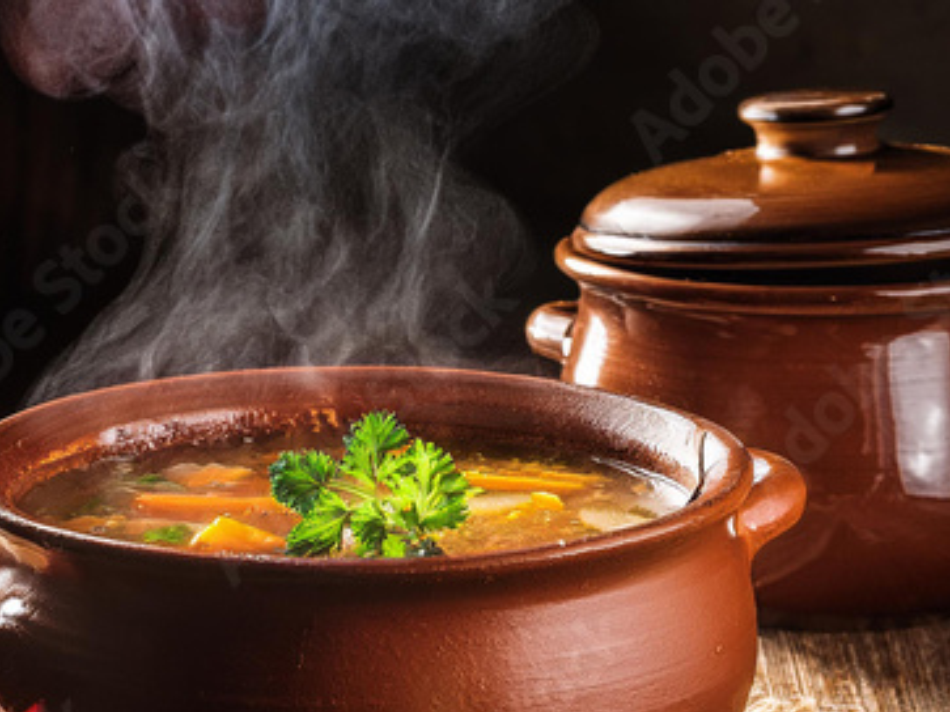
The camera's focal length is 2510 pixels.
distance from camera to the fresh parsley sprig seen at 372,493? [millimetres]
655 millimetres
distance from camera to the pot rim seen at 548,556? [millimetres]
550 millimetres
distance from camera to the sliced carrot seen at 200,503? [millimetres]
674 millimetres
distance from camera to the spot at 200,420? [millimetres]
706 millimetres
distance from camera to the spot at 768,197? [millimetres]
783 millimetres
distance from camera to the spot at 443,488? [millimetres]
615 millimetres
